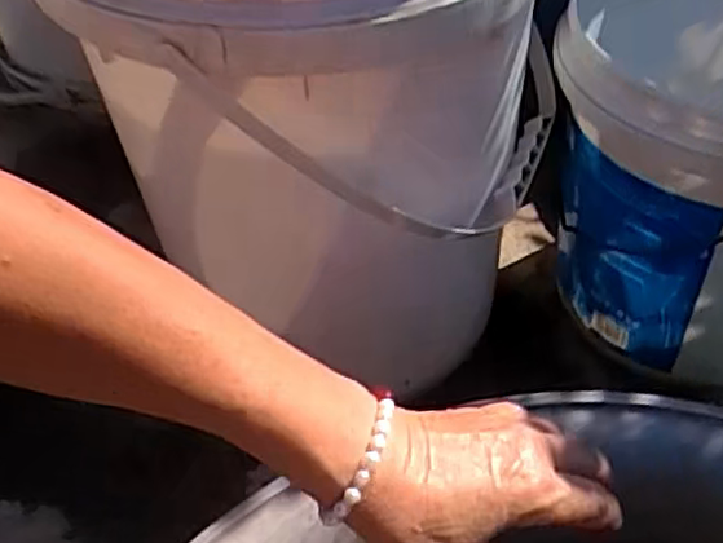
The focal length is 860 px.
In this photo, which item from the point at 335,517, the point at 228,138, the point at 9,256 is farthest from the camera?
the point at 228,138

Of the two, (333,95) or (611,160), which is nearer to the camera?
(333,95)

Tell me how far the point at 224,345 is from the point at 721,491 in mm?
294

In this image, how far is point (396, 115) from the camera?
451 mm

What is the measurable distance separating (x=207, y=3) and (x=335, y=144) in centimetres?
9.5

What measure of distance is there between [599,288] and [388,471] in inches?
14.83

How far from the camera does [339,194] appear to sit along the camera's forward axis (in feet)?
1.548

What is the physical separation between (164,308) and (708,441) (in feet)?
0.999

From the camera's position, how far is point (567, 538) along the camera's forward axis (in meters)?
0.475

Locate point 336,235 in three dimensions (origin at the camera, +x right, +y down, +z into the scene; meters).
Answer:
(-0.014, -0.021, 0.521)

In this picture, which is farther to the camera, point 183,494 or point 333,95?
point 183,494

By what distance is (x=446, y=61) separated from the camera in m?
0.448

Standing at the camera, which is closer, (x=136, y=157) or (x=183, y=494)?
(x=136, y=157)

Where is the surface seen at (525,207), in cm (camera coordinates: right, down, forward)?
(15.9, -6.2, 82.2)

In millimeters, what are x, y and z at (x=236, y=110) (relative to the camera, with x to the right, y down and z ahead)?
(-61, -80, 436)

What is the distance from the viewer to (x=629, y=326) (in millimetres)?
651

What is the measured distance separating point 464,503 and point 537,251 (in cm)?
49.0

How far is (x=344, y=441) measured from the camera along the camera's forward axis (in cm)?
32.9

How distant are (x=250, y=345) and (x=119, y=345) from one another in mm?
52

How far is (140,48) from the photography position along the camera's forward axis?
16.88 inches

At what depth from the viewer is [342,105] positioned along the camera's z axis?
0.439 meters

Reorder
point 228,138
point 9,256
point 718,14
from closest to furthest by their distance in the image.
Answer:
point 9,256 → point 228,138 → point 718,14

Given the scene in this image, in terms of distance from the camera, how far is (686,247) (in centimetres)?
57.0
